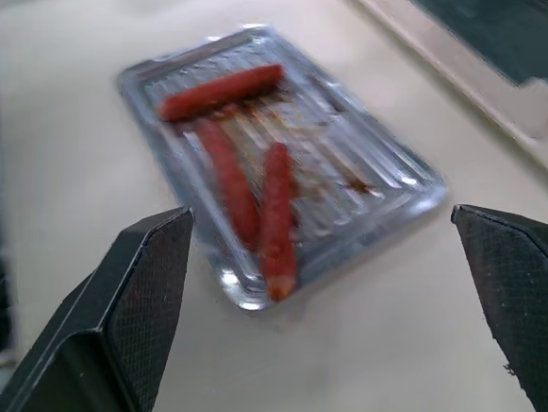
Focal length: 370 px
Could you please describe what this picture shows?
A slightly blurry view past two dark gripper fingers shows three reddish sausages on a ridged, shiny metallic tray resting on a pale surface.
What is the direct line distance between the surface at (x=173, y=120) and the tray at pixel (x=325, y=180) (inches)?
4.7 inches.
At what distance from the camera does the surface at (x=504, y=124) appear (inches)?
8.6 inches.
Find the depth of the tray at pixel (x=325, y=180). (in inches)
9.2 inches.
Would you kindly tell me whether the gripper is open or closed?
Open
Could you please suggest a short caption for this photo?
Sausages on a foil tray
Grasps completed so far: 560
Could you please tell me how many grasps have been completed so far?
560 grasps
